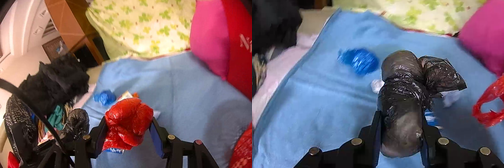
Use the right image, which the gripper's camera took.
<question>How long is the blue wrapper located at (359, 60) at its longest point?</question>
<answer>roughly 0.092 metres</answer>
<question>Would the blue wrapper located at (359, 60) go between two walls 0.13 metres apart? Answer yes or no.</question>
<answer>yes</answer>
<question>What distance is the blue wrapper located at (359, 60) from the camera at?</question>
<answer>roughly 0.331 metres</answer>
